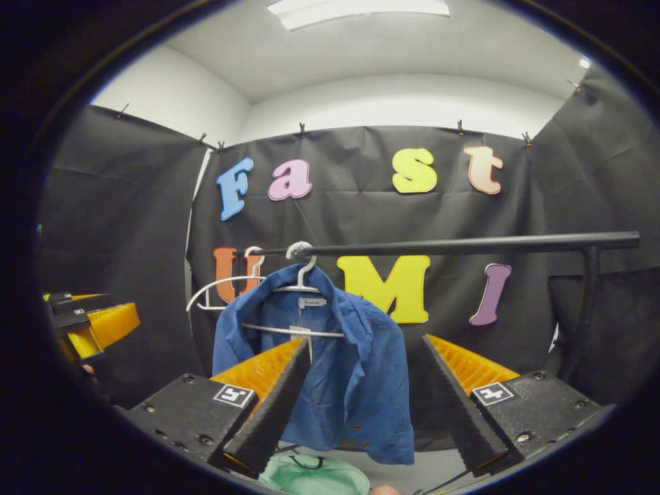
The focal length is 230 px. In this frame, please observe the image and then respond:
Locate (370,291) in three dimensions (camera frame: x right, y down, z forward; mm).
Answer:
(144, 184, 778)

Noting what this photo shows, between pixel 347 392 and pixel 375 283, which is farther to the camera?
pixel 375 283

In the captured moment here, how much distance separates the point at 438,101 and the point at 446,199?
1.091 meters

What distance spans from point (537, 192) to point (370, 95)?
1.427 metres

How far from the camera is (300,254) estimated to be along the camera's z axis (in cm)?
39.5

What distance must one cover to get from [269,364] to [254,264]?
34.55 inches

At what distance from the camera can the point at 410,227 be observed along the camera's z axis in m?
0.807

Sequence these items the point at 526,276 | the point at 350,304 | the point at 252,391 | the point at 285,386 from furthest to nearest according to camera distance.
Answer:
the point at 526,276, the point at 350,304, the point at 285,386, the point at 252,391

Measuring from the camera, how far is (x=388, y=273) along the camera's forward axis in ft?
2.563

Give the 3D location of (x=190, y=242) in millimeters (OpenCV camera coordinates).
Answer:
(-775, -37, 1035)

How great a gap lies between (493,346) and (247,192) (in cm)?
137.0

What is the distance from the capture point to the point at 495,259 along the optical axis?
70.0cm

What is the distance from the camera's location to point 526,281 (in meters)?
0.639

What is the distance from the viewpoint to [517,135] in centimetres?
87.8

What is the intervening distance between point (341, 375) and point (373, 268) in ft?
1.597

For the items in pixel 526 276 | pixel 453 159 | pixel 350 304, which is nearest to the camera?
pixel 350 304

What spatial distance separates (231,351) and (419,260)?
0.689 metres

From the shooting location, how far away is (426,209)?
2.653 feet

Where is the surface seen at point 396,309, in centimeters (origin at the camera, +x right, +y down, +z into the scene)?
(23.7, 25.8, 74.5)

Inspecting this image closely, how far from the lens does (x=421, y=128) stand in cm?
89.2

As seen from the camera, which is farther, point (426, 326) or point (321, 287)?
point (426, 326)

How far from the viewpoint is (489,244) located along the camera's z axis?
15.7cm

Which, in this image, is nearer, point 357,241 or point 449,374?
point 449,374
